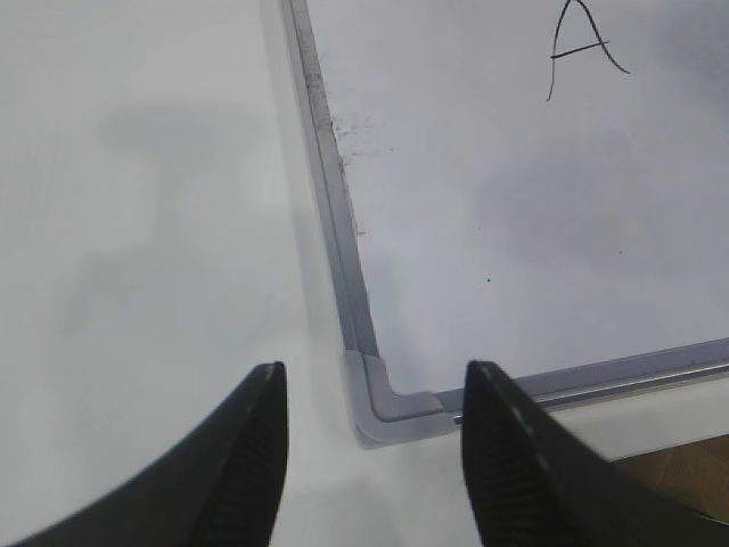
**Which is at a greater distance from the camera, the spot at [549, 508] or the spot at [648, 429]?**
spot at [648, 429]

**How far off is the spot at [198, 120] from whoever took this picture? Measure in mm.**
357

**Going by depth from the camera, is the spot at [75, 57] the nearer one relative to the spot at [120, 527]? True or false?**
false

